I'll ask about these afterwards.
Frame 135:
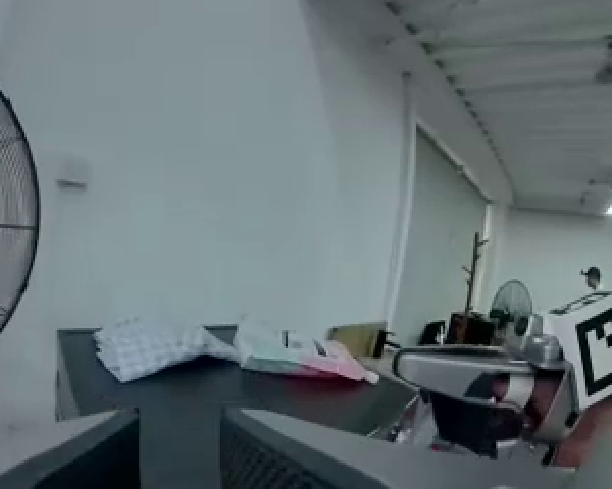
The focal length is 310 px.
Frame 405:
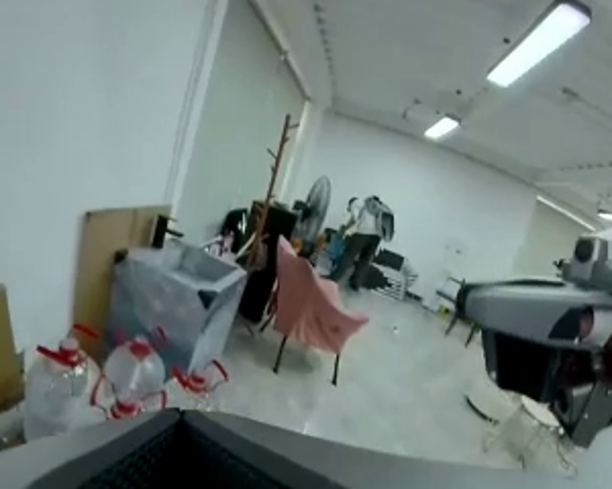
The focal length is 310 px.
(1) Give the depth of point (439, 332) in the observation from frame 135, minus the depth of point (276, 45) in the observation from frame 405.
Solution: 802 millimetres.
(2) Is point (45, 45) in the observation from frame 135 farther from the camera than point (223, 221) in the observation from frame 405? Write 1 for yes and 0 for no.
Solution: 0
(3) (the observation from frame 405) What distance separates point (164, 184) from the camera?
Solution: 1433 millimetres.
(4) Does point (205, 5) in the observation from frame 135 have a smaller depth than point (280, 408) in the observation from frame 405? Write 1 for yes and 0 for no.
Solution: 1
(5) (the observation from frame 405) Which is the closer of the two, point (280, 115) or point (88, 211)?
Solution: Point (88, 211).
